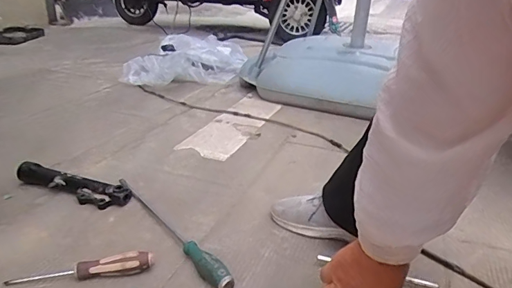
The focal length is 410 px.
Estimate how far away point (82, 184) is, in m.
0.800
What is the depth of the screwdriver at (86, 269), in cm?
60.7
